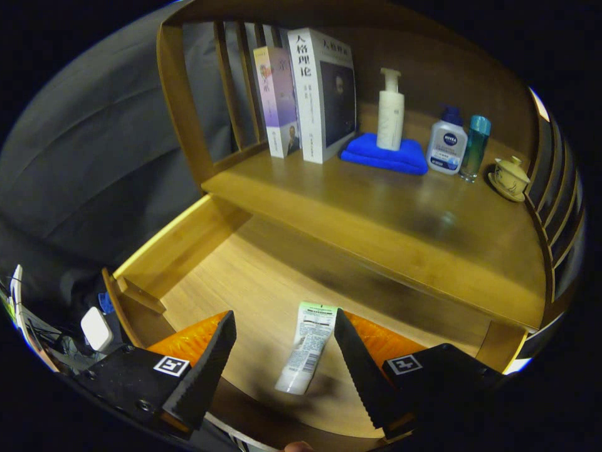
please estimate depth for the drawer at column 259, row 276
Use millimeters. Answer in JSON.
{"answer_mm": 284}
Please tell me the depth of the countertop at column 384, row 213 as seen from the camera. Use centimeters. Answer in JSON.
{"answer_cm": 21.2}
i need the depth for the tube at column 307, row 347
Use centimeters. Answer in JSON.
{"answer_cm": 19.1}
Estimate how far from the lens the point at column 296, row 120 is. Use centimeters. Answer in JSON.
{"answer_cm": 30.4}
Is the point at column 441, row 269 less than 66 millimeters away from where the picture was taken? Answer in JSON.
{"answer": false}
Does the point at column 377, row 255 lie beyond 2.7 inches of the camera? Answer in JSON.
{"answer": true}
